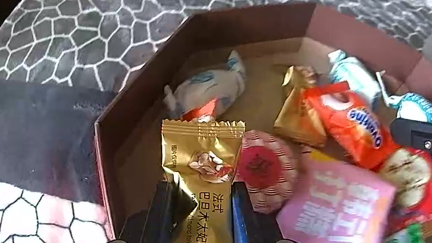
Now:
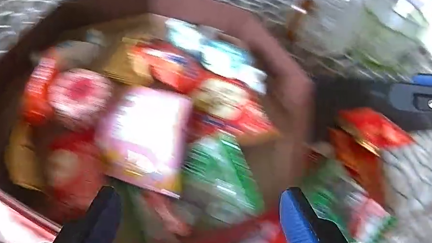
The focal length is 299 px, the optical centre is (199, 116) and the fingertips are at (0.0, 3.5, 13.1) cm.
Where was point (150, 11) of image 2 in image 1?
[306, 35]
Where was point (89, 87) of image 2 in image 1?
[274, 164]
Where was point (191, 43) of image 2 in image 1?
[366, 89]
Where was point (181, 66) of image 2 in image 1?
[365, 129]
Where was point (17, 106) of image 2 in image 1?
[146, 164]
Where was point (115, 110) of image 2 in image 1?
[306, 195]
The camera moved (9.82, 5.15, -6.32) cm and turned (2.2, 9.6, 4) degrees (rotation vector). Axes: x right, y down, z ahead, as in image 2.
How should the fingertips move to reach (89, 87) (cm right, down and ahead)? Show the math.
In image 1: (274, 164)
Lens distortion: small
Corrected for the turn = (274, 164) rotated by (-2.2, -9.6, -4) degrees = (226, 171)
Parallax in x = 226 - 89 = 137 px
Pixels from centre = 226 - 199 = 27 px
Depth = (focal length * move right - pixels from centre * move ahead) / parallax = (299 * 9.82 - 27 * (-6.32)) / 137 = (2936.18 - (-170.64)) / 137 = 3106.82 / 137 = 22.7 cm
Right of the camera ≈ -8.8 cm
Down from the camera ≈ -2.4 cm
Offset = (right, down, depth) - fingertips = (-8.8, -2.4, 22.7) - (0.0, 3.5, 13.1) = (-8.8, -5.9, 9.6) cm
Is that point where the fingertips would close? no
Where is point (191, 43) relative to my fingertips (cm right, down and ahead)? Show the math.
In image 1: (366, 89)
Lens distortion: too large to triangulate
Depth by eye ≈ 28.5 cm
Right of the camera ≈ -0.7 cm
Down from the camera ≈ -7.1 cm
Offset = (right, down, depth) - fingertips = (-0.7, -7.1, 28.5) - (0.0, 3.5, 13.1) = (-0.7, -10.6, 15.4) cm
Is that point where the fingertips would close? no
